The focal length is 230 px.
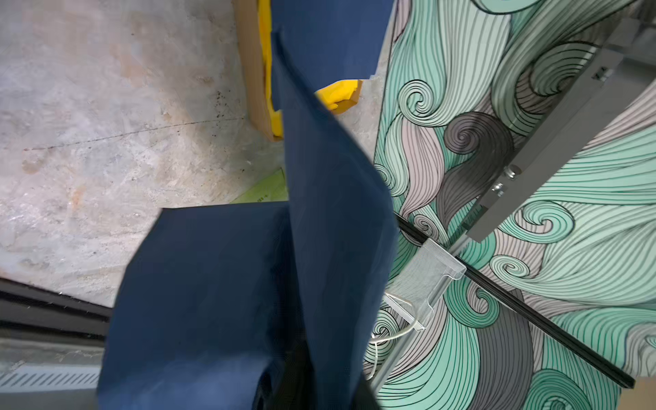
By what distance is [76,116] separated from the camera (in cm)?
21.4

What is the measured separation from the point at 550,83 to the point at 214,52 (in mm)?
575

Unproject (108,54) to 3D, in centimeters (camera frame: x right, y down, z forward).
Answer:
(-19.6, -13.3, 20.9)

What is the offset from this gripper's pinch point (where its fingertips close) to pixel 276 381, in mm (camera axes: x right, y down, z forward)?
(-19, 15, 1)

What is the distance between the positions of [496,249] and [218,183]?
0.83 metres

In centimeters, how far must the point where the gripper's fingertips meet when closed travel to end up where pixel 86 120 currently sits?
29.2

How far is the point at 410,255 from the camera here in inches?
36.87

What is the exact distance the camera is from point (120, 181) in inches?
10.60

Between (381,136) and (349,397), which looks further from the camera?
(381,136)

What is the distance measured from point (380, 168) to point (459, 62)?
427mm

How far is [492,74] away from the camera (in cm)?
48.0

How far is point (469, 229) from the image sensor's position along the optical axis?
564 millimetres

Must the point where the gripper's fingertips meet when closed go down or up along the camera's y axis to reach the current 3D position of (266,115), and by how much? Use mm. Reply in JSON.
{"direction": "up", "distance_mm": 173}

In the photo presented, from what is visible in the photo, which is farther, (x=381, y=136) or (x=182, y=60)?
(x=381, y=136)

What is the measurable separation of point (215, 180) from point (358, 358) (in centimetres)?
36.4

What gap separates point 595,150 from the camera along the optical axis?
43.6cm

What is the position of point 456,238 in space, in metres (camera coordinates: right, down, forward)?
(0.482, 0.094, 0.833)

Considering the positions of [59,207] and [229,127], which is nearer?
[59,207]

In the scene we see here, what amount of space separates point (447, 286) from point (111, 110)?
92.8 cm

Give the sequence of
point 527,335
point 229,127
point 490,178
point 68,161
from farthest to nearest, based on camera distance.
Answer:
1. point 527,335
2. point 490,178
3. point 229,127
4. point 68,161

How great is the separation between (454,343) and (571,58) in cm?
76.2

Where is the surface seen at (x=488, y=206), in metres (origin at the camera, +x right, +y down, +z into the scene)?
(0.353, -0.009, 0.490)

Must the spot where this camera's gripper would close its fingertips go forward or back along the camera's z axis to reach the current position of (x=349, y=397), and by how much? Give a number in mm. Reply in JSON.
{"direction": "back", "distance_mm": 31}

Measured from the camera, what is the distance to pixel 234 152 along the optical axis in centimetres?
36.7

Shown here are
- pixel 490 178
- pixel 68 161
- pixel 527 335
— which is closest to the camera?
pixel 68 161

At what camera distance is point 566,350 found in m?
0.74

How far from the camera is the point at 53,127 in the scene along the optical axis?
20.8 cm
